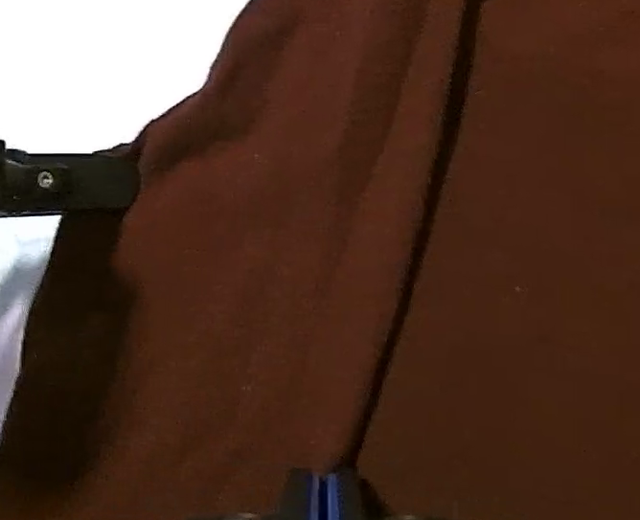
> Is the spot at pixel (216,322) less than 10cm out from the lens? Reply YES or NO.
NO.
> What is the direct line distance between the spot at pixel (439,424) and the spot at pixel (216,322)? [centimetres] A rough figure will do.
7cm.
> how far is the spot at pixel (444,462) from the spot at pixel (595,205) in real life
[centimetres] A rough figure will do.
7cm.
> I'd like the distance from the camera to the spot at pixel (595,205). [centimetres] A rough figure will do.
16cm.
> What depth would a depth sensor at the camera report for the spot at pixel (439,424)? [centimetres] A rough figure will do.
15cm.
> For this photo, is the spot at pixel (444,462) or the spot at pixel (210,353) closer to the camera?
The spot at pixel (444,462).
